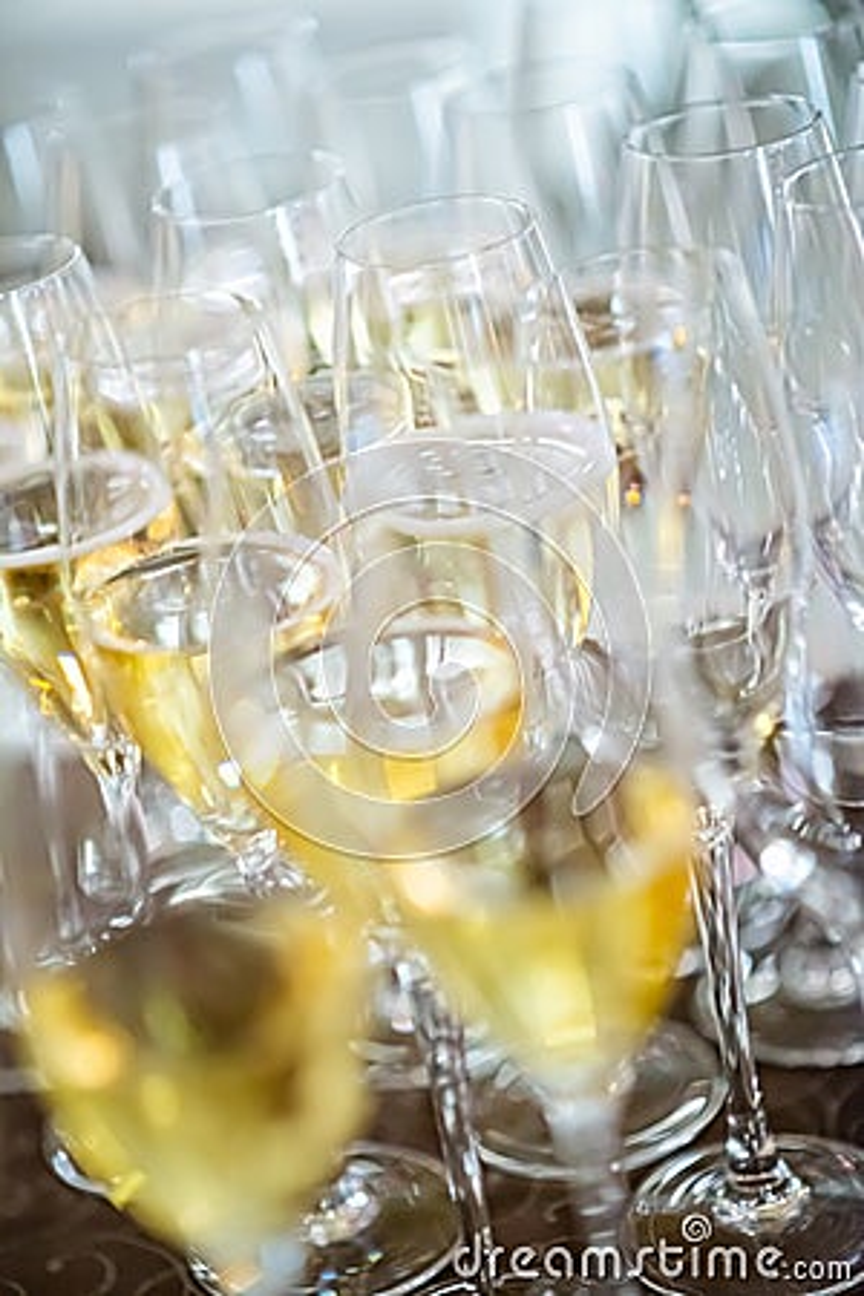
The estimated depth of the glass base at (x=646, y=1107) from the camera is 90.9 cm.
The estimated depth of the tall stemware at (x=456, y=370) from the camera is 86.4 cm.
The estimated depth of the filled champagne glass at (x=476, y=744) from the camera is 73.1 cm.
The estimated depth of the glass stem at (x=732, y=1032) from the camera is 86.8 cm.
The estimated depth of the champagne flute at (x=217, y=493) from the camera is 85.0 cm.
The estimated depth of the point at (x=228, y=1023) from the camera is 77.6 cm.
